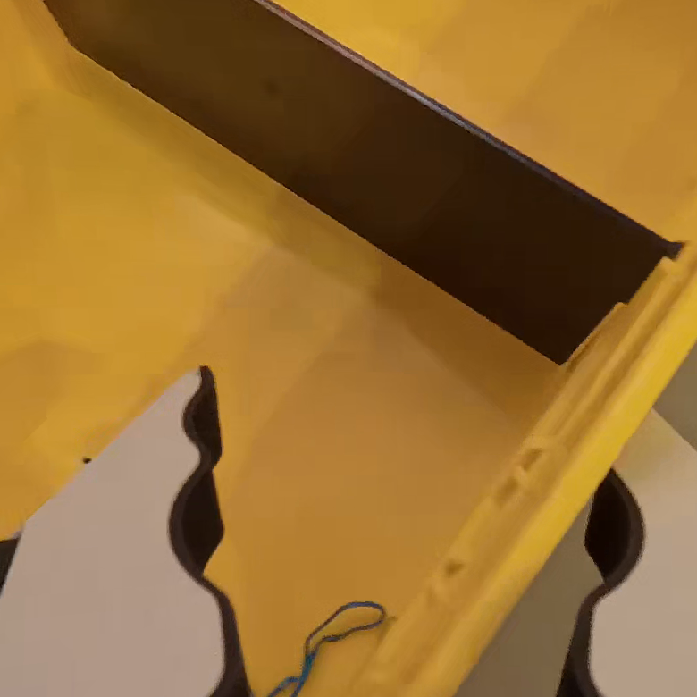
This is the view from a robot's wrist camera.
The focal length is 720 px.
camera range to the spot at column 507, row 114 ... 0.231 m
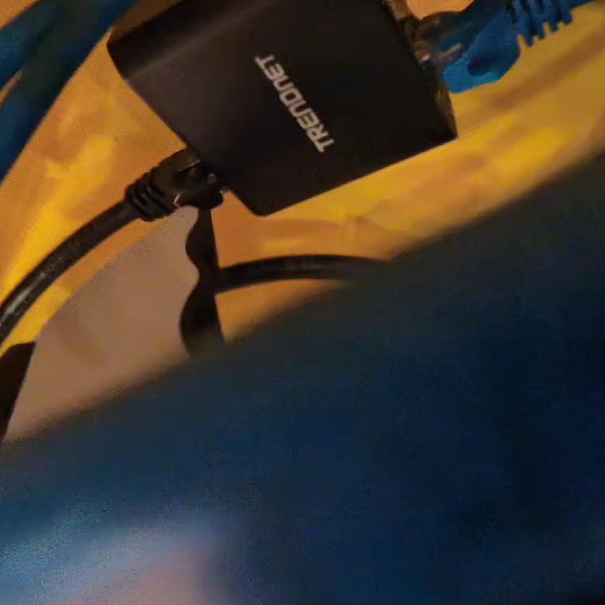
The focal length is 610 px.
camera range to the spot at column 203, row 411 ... 0.038 m
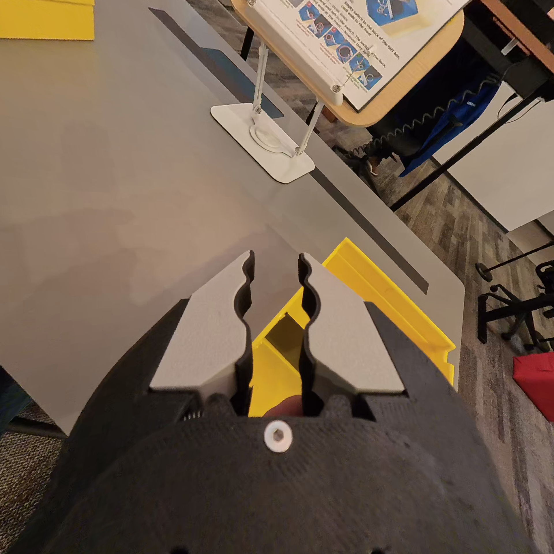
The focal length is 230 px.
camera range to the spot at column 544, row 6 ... 1.074 m
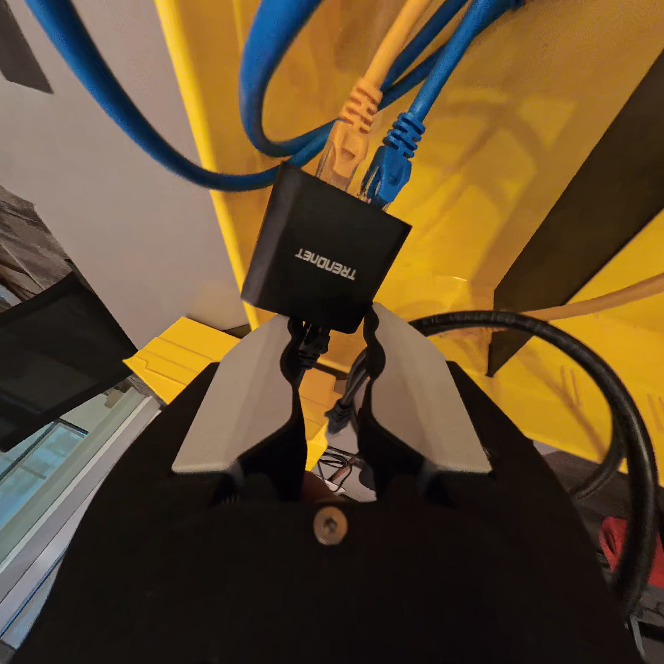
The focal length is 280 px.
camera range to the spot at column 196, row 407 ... 0.076 m
